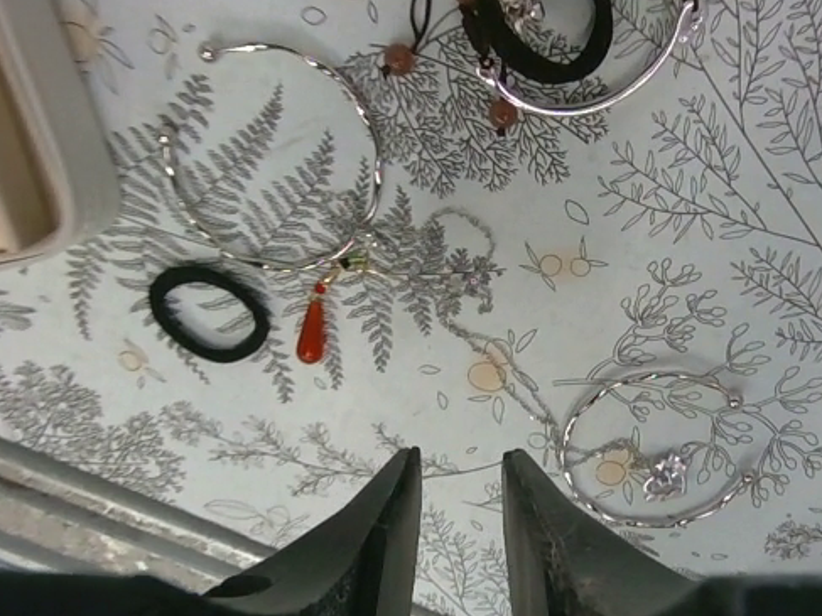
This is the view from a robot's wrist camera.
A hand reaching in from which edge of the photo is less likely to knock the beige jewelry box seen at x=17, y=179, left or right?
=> Right.
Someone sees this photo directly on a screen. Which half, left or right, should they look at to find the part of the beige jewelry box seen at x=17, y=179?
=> Left.
